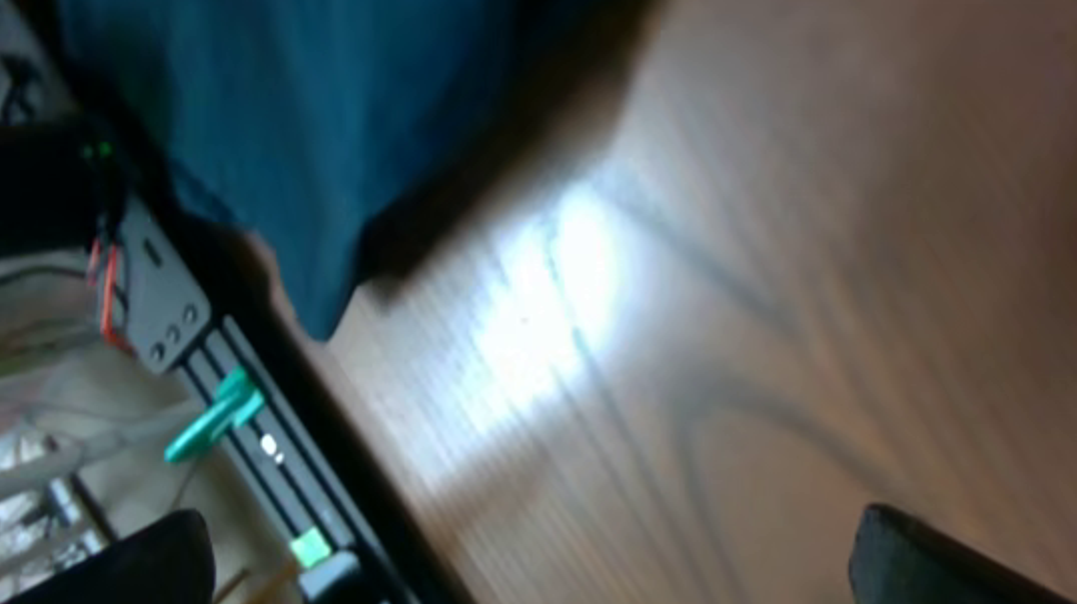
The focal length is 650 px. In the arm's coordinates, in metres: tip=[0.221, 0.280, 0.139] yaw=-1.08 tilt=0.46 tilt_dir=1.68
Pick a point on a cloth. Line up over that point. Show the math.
Cloth: at (313, 79)
Going straight down, the gripper lands at: (711, 320)
Error right in the picture ≈ -0.105 m
Error up in the picture ≈ 0.078 m
Picture right, in the arm's axes = (cos(yaw), sin(yaw)) = (cos(-1.08), sin(-1.08)) = (0.471, -0.882)
Picture up, in the arm's axes = (-sin(yaw), cos(yaw)) = (0.882, 0.471)
Move = error right · picture right + error up · picture up = -0.105 · (0.471, -0.882) + 0.078 · (0.882, 0.471) = (0.019, 0.129) m
Target = tip + move = (0.221, 0.280) + (0.019, 0.129) = (0.240, 0.409) m
Distance to move = √(0.019² + 0.129²) = 0.130 m
Already lined up (within 0.02 m)? 0.130 ≥ 0.02, so no
